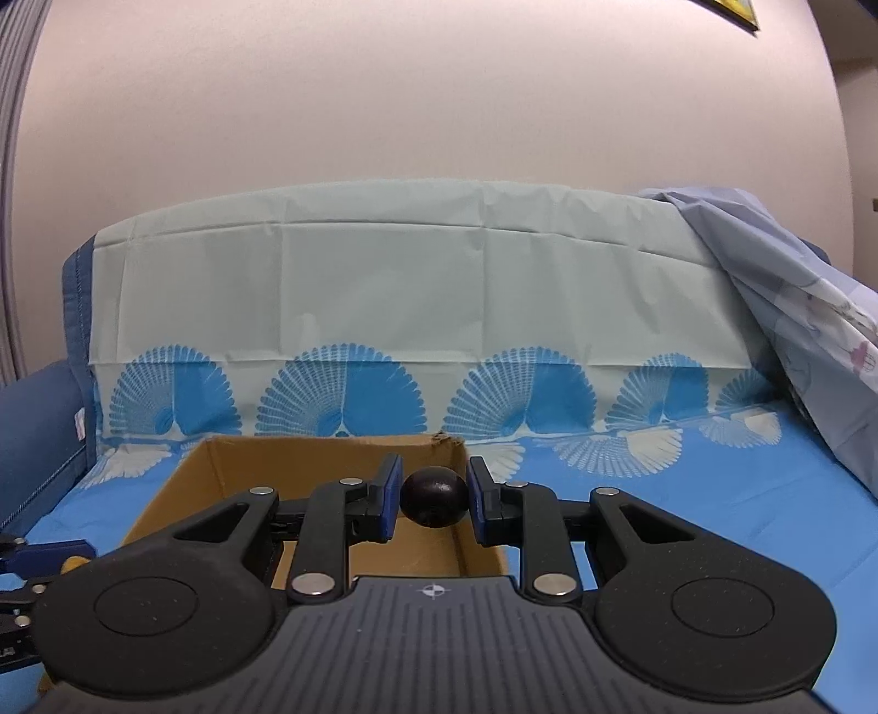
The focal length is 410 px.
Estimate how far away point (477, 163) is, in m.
0.75
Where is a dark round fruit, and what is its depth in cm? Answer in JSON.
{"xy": [434, 497], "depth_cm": 12.6}
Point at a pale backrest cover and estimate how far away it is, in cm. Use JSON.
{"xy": [384, 286], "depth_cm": 63.1}
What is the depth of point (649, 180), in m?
0.80
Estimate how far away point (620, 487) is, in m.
0.52
